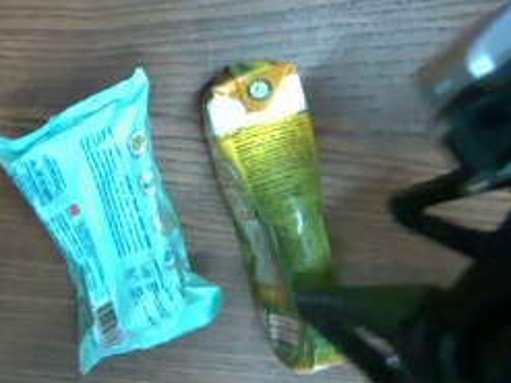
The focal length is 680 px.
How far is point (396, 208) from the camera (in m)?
0.302
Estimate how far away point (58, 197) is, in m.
0.314
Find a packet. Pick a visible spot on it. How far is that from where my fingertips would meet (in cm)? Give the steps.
Where the fingertips would meet: at (162, 375), depth ≈ 9.5 cm
Packet: at (79, 166), depth ≈ 31.5 cm
Ahead = object depth - fingertip depth = 31.5 - 9.5 = 22.0 cm
Right of the fingertips ≈ -4.1 cm
Down from the fingertips ≈ -2.0 cm
Total distance = √(ahead² + right² + down²) = √(22.0² + (-4.1)² + (-2.0)²) = 22.5 cm
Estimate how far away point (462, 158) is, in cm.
19.2
